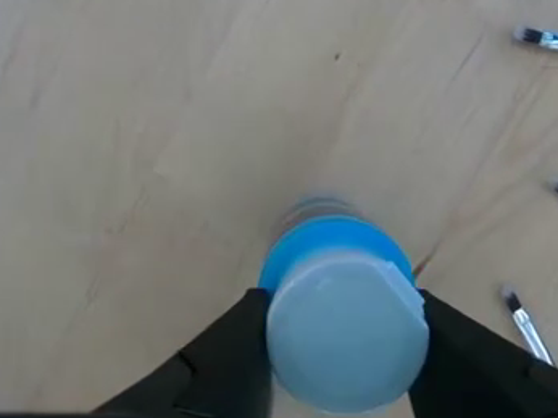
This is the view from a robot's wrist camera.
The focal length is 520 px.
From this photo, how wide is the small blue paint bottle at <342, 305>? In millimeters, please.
27 mm wide.

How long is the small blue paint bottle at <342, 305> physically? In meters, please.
Probably 0.039 m.

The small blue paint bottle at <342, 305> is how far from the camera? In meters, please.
0.087 m from the camera.

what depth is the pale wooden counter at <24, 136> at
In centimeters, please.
Approximately 18.2 cm.

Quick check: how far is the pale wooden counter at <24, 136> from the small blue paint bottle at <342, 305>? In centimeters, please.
That's roughly 14.6 cm.

